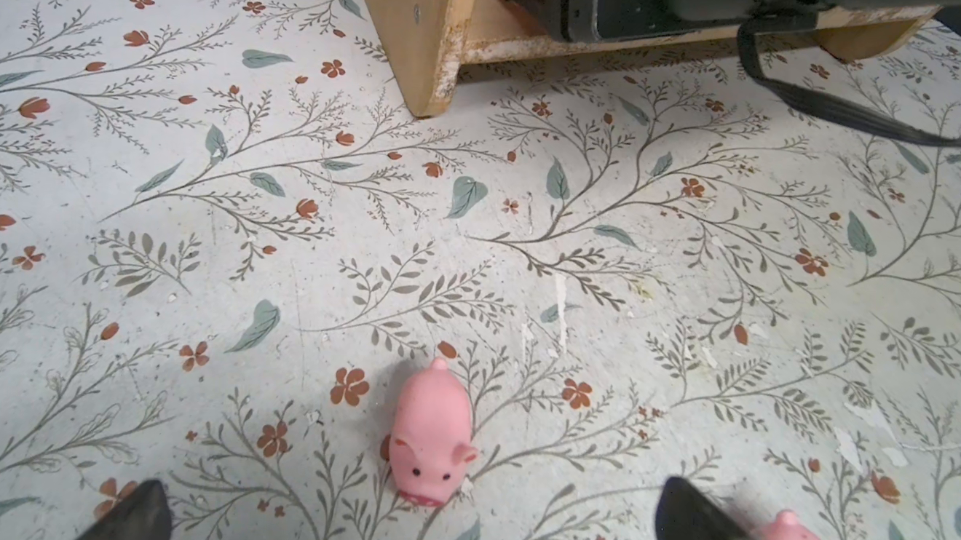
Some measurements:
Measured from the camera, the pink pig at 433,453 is 7.1 in away.
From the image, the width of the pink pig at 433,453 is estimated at 1.2 in.
